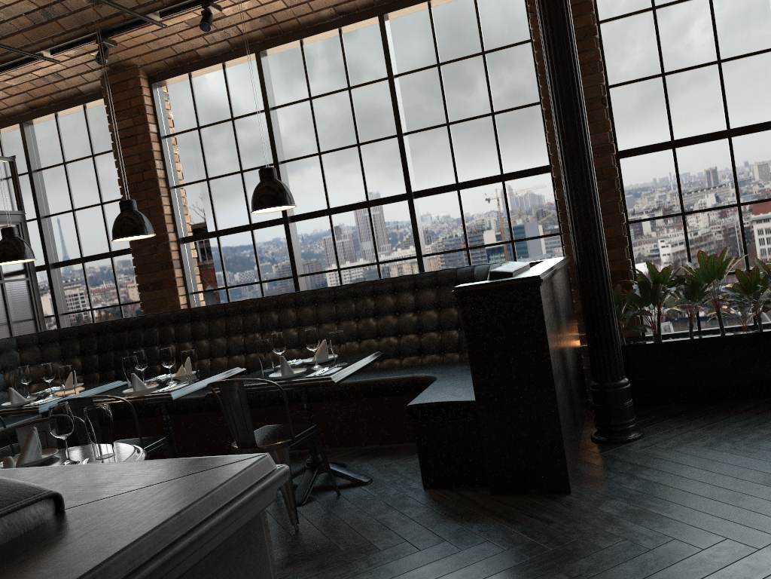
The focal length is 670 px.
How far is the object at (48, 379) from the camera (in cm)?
496.4
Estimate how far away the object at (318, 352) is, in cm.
447.7
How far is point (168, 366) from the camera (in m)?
4.544
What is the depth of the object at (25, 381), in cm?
508.4
